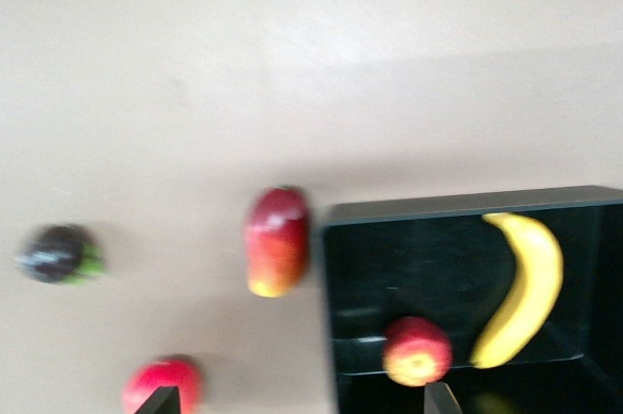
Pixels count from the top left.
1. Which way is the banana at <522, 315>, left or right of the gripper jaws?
right
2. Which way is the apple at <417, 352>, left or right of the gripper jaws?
right
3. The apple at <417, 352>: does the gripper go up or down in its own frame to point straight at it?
down
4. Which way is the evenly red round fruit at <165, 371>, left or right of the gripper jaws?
left
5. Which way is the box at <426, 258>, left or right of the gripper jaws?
right
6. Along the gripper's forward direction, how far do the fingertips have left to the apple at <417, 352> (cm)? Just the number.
27.2
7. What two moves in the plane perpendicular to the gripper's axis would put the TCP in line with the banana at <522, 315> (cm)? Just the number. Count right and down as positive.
(22.0, 5.0)
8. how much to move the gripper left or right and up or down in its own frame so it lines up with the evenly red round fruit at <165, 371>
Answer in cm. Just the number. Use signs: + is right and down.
(-17.9, 11.8)
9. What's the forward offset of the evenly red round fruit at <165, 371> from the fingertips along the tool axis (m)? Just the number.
0.295
